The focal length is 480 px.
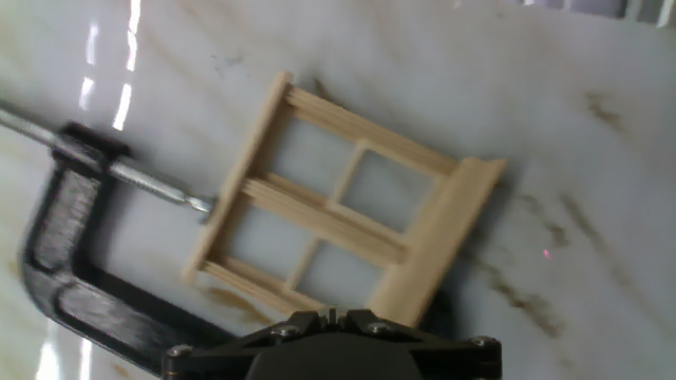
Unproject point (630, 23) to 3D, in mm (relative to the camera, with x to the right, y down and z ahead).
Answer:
(171, -96, 284)

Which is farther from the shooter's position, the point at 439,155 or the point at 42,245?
the point at 42,245

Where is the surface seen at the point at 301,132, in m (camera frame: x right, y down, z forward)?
(-0.025, -0.034, 0.305)

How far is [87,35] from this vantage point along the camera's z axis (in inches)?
12.41

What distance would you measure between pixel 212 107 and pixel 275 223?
3.40 inches

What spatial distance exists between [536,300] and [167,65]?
0.283 m

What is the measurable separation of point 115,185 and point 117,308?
83 mm

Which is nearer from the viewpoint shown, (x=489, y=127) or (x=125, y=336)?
(x=489, y=127)

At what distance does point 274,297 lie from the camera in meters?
0.311

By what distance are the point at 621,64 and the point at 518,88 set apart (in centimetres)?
6.1

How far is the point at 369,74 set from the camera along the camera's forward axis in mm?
301

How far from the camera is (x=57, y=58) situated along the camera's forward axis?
31.9 cm

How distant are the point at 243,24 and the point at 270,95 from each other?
0.177 ft

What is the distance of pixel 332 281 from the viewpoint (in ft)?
1.043

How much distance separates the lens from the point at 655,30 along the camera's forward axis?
0.283m

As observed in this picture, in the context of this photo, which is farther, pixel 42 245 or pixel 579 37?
pixel 42 245

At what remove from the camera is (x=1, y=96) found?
326 millimetres

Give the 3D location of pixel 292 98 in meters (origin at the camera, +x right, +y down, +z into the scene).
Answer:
(-0.030, -0.053, 0.291)

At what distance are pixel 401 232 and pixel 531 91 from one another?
118 mm

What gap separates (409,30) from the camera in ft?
0.969

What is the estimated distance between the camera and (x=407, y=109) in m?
0.301
